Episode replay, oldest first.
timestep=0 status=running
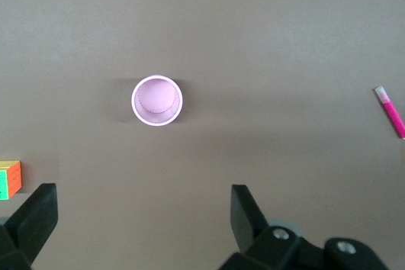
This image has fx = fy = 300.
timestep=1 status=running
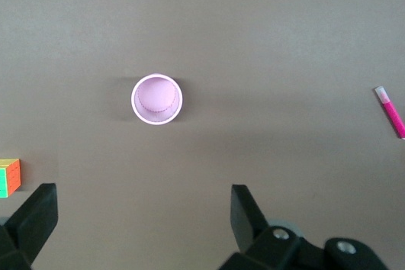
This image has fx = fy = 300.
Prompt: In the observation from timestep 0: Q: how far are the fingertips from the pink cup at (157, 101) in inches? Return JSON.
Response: {"value_in": 17.6}

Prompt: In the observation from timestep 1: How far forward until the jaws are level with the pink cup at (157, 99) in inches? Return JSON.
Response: {"value_in": 17.6}

